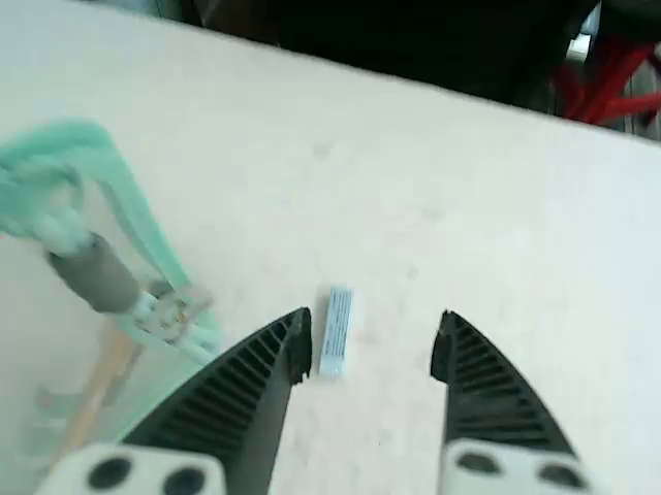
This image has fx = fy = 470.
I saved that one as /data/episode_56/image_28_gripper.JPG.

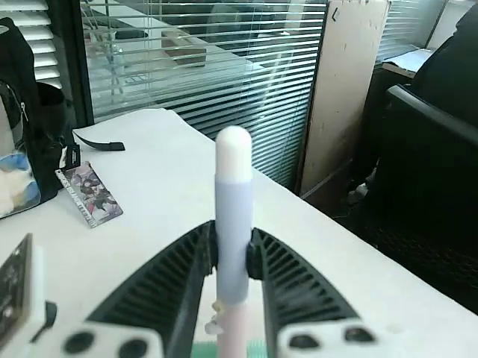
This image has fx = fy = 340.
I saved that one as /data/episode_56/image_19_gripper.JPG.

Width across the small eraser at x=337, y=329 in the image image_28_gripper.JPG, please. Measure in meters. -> 0.018 meters
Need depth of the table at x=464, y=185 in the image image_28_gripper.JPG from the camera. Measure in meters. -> 0.410 meters
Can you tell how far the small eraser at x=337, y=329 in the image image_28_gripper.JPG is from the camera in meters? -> 0.334 meters
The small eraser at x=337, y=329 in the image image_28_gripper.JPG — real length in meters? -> 0.065 meters
